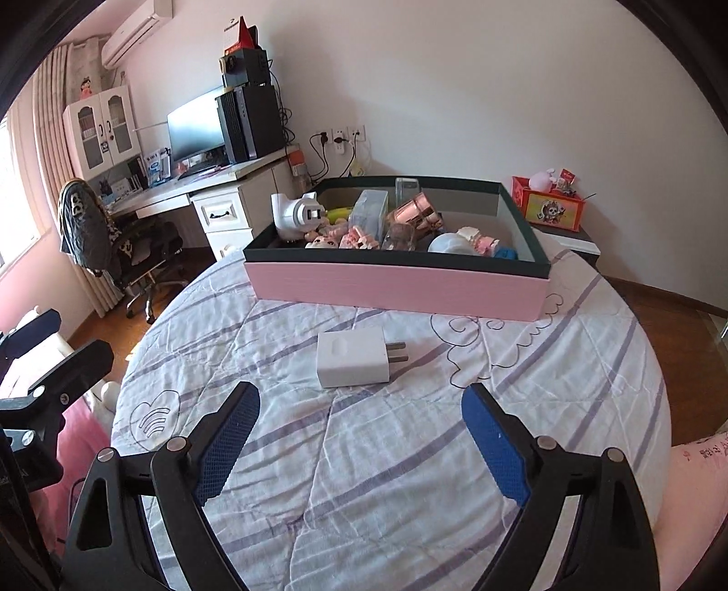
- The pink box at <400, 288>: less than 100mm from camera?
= No.
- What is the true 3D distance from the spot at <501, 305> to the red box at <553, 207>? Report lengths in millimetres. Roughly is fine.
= 1116
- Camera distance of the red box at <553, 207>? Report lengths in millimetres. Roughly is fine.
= 939
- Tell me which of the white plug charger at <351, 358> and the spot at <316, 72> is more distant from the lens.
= spot at <316, 72>
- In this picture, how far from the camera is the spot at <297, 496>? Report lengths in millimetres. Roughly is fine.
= 133
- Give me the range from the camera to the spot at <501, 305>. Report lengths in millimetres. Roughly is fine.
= 215
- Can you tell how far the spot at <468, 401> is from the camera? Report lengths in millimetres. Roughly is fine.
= 105
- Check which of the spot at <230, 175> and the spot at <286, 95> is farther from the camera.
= spot at <286, 95>
